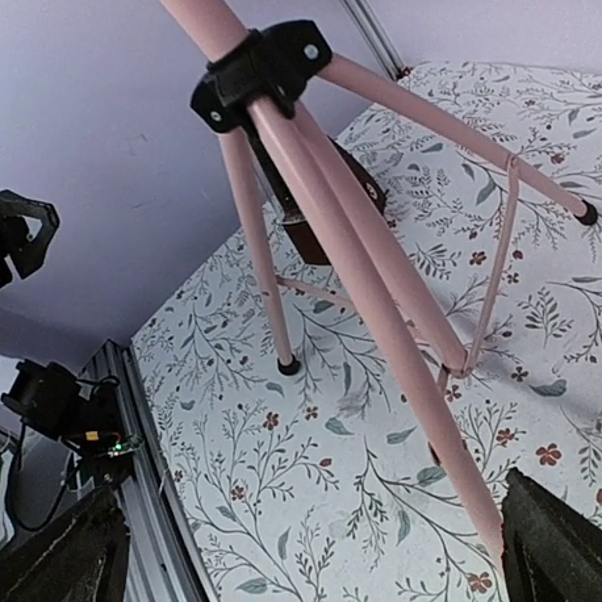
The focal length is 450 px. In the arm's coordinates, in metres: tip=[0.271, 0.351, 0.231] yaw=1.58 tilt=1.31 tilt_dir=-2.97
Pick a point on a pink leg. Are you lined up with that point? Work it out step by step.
Pink leg: at (283, 141)
Going straight down, the gripper lands at: (502, 582)
Error right in the picture ~ 0.014 m (measured in the arm's xy plane; from this camera angle, the point appears left of the landing spot)
Error up in the picture ~ 0.108 m
Picture right, in the arm's axes = (cos(yaw), sin(yaw)) = (cos(1.58), sin(1.58)) = (-0.009, 1.000)
Picture up, in the arm's axes = (-sin(yaw), cos(yaw)) = (-1.000, -0.009)
Move = error right * picture right + error up * picture up = 0.014 * (-0.009, 1.000) + 0.108 * (-1.000, -0.009) = (-0.108, 0.013) m
New position = tip + move = (0.271, 0.351) + (-0.108, 0.013) = (0.163, 0.364) m
Distance to move = sqrt((-0.108)**2 + 0.013**2) = 0.109 m
Lined up (within 0.02 m)? 0.109 >= 0.02, so no
